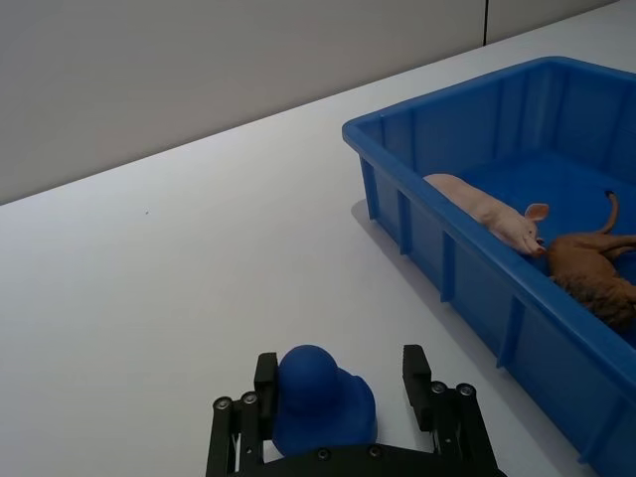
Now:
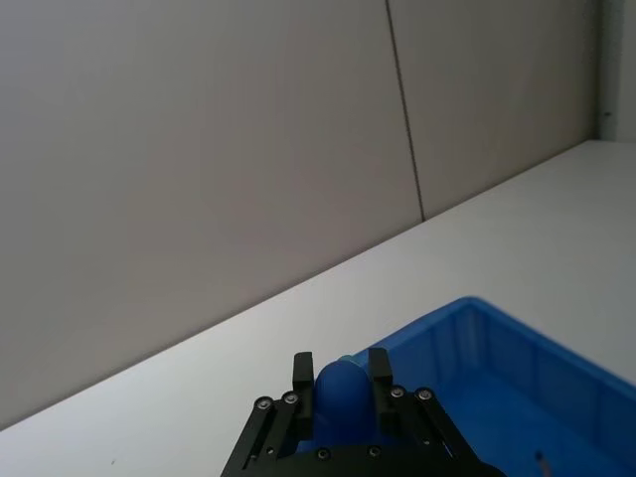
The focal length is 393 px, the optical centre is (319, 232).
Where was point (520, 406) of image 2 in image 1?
[584, 177]
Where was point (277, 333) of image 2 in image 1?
[314, 127]
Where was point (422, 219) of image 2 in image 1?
[484, 42]
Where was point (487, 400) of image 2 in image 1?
[546, 173]
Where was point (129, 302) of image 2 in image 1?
[159, 78]
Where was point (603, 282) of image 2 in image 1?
out of view
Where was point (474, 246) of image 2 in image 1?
hidden
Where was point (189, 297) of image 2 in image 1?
[221, 85]
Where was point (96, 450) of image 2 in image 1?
[128, 204]
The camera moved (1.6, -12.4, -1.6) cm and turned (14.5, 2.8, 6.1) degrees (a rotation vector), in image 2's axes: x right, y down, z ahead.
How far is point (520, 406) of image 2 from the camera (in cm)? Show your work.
In image 1: (584, 177)
Lens distortion: small
Without the rotation = (584, 177) rotated by (-14.5, -2.8, -6.1) degrees = (552, 251)
Parallax in y = 251 − 406 = -155 px
Pixels from centre = 251 − 232 = 19 px
Depth = (focal length × move down − pixels from centre × move ahead) / parallax = (393 × (-12.4) − 19 × (-1.6)) / (-155) = (-4873.2 − (-30.4)) / (-155) = -4842.8 / (-155) = 31.2 cm
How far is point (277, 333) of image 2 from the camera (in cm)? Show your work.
In image 1: (314, 127)
Lens distortion: small
Without the rotation = (314, 127) rotated by (-14.5, -2.8, -6.1) degrees = (290, 231)
Parallax in y = 231 − 333 = -102 px
Pixels from centre = 231 − 232 = -1 px
Depth = (focal length × move down − pixels from centre × move ahead) / parallax = (393 × (-12.4) − (-1) × (-1.6)) / (-102) = (-4873.2 − 1.6) / (-102) = -4874.8 / (-102) = 47.8 cm
